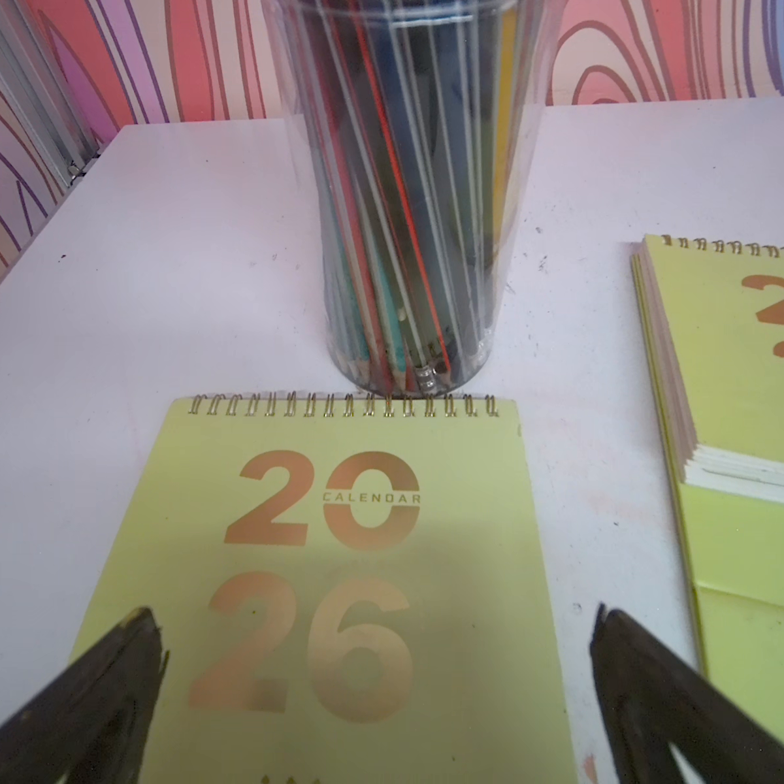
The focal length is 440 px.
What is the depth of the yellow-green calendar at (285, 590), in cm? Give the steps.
True span ≈ 14.7 cm
Edges: (95, 590), (547, 590)
Apparent span = 547 − 95 = 452 px
Distance = focal length × true span / apparent span = 440 × 14.7 / 452 = 14.3 cm
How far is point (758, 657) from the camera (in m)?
0.134
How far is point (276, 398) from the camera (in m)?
0.189
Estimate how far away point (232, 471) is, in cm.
16.8
